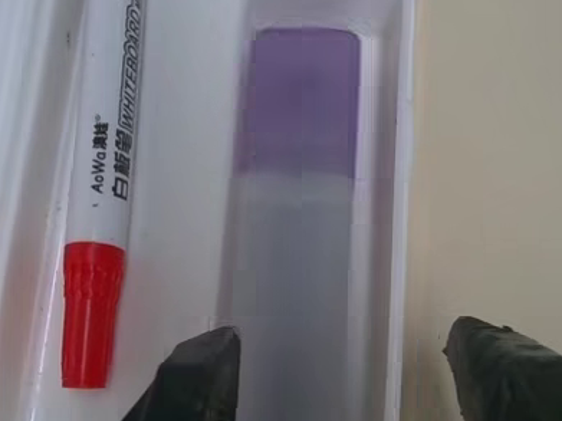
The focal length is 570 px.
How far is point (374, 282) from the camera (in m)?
0.127
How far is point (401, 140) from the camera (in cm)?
13.2
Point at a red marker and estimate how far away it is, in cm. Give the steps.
Location: (108, 107)
Edges: (73, 165), (133, 170)
Apparent size = √((133 - 73)² + (170 - 165)²) = 60 px
Physical size ≈ 1.3 cm
Depth = focal length × physical size / apparent size = 570 × 1.3 / 60 = 12.3 cm
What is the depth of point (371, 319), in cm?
12.6
